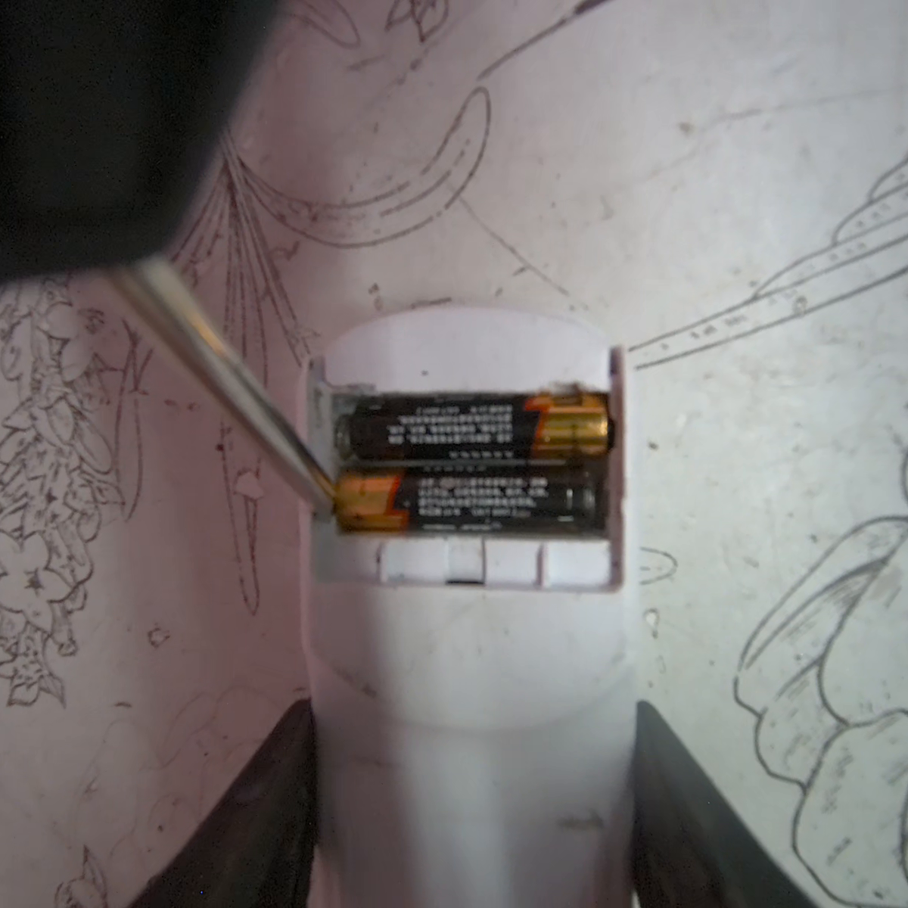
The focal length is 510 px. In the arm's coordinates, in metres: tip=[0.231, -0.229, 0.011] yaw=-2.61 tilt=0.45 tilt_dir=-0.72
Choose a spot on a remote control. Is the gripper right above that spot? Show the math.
Remote control: at (467, 747)
Going straight down, the gripper lands at: (467, 738)
Error right in the picture ≈ 0.001 m
Error up in the picture ≈ 0.006 m
Picture right, in the arm's axes = (cos(yaw), sin(yaw)) = (cos(-2.61), sin(-2.61)) = (-0.862, -0.507)
Picture up, in the arm's axes = (-sin(yaw), cos(yaw)) = (0.507, -0.862)
Move = error right × picture right + error up × picture up = 0.001 × (-0.862, -0.507) + 0.006 × (0.507, -0.862) = (0.002, -0.006) m
Goal = tip + move = (0.231, -0.229) + (0.002, -0.006) = (0.233, -0.235) m
Distance to move = √(0.002² + (-0.006)²) = 0.006 m
Lined up (within 0.02 m)? 0.006 < 0.02, so yes
